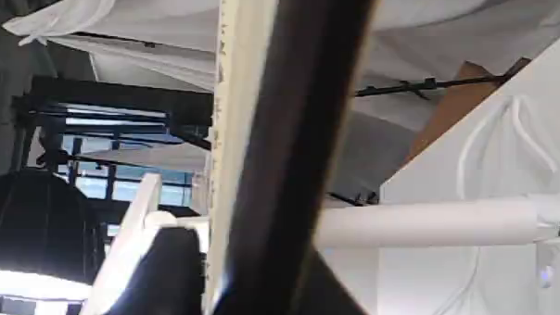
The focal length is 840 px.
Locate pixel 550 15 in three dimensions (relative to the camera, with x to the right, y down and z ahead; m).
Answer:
(0.727, -0.386, 2.304)

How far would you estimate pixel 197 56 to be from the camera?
2.84 metres

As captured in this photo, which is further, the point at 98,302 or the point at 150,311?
the point at 98,302

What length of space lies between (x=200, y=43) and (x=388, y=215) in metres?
2.15

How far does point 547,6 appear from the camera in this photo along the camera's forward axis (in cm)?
228.0

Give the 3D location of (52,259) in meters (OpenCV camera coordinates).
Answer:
(-0.926, 0.416, 3.432)

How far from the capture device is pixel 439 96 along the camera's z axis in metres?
2.68

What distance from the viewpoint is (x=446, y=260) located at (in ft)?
3.14

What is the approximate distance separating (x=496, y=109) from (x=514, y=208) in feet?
0.78

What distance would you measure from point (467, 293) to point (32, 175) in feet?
9.67

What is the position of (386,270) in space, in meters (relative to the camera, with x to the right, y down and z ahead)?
(0.149, 0.158, 1.225)

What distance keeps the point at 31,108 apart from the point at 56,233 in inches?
46.23

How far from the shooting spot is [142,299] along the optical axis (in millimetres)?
93

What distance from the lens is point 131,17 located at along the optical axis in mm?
2445

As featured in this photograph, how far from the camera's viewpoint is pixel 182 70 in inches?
116.38

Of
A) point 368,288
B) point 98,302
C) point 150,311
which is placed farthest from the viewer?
point 368,288

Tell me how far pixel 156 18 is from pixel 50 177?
1.38 meters

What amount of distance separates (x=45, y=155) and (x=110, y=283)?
3.52m

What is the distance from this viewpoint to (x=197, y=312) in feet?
0.33

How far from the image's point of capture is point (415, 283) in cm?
106.9

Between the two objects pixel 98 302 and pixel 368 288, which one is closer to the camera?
pixel 98 302

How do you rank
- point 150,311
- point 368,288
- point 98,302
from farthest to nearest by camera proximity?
point 368,288
point 98,302
point 150,311
